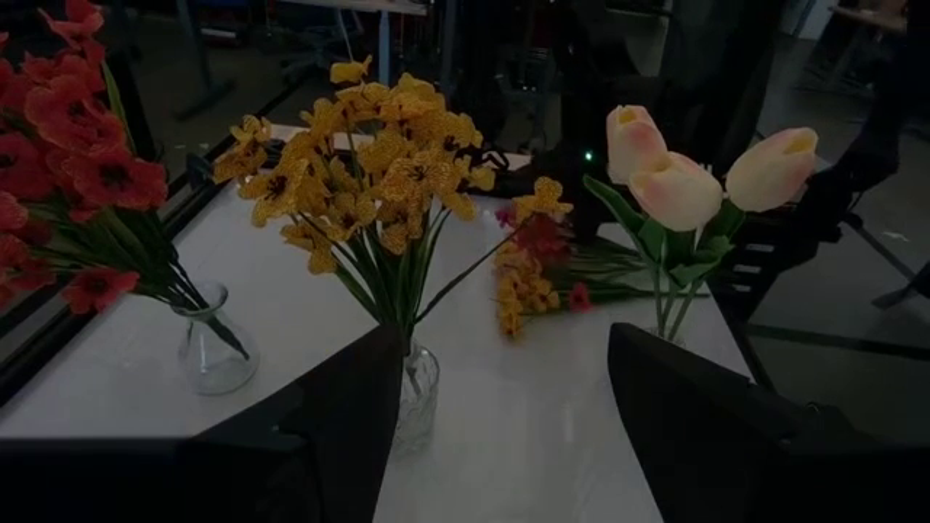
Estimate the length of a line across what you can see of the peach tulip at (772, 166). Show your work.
Physical span: about 3.0 cm
Edges: (755, 145), (795, 193)
Span in the image = sqrt((795 - 755)^2 + (193 - 145)^2) = 62 px
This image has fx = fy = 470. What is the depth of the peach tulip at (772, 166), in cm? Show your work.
Depth = focal length * physical span / span in the image = 470 * 3.0 / 62 = 22.7 cm
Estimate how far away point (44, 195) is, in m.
0.226
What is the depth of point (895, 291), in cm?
220.0
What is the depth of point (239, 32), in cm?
387.8
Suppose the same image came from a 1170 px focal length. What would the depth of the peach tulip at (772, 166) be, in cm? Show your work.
Depth = focal length * physical span / span in the image = 1170 * 3.0 / 62 = 56.6 cm
